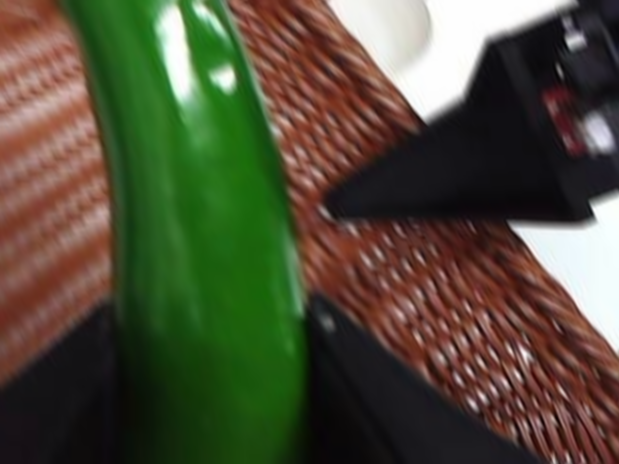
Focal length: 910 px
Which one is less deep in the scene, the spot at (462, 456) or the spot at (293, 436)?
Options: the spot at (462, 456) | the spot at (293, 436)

the spot at (462, 456)

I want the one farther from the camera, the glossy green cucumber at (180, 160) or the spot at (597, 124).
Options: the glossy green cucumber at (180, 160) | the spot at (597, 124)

the spot at (597, 124)

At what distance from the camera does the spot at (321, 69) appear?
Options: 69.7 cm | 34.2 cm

34.2 cm

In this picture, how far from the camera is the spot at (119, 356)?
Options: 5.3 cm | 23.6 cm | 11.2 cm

11.2 cm

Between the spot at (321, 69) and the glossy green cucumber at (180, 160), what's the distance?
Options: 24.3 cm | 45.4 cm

24.3 cm

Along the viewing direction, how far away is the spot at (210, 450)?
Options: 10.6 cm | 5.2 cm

10.6 cm

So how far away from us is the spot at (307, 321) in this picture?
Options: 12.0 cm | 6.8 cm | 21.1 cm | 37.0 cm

12.0 cm

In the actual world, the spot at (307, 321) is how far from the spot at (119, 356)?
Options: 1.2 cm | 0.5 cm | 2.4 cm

2.4 cm

